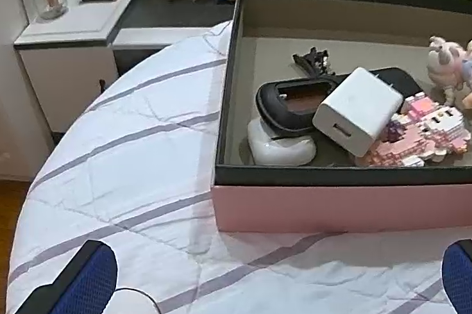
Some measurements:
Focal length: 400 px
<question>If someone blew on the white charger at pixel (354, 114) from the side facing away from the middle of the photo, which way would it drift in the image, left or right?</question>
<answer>left</answer>
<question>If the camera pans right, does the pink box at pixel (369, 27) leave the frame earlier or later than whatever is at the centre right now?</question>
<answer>later</answer>
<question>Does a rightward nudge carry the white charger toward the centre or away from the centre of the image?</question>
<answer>away from the centre</answer>
